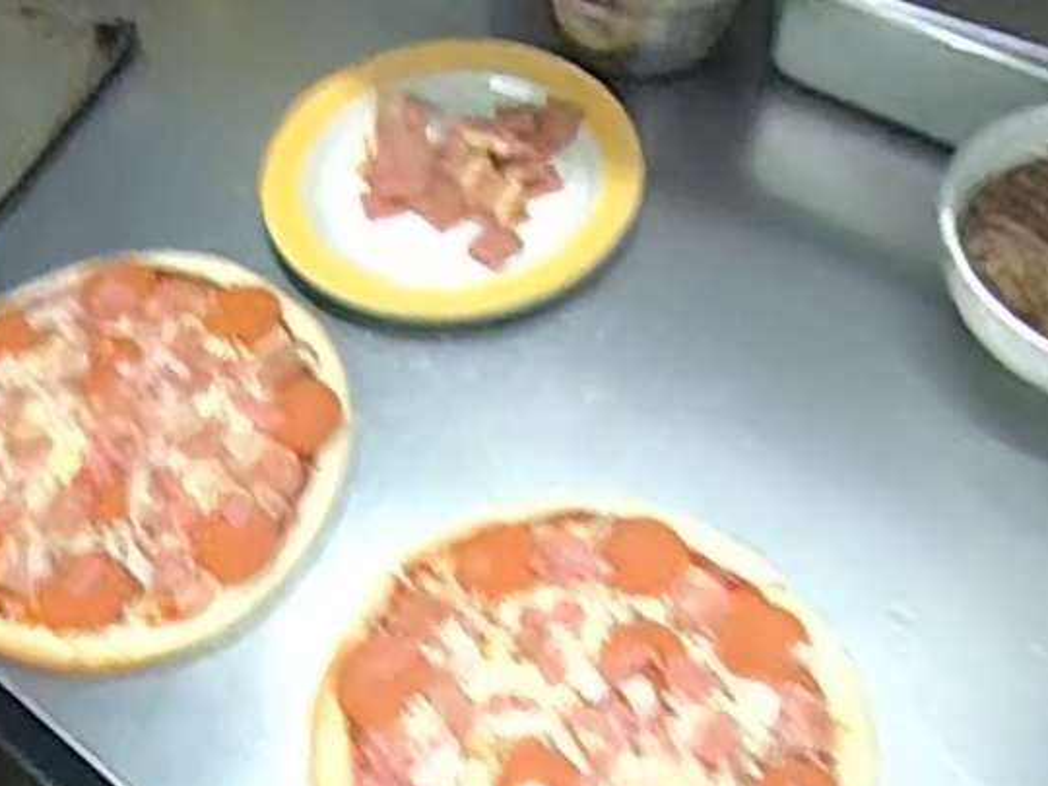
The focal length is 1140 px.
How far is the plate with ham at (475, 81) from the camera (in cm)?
73.9
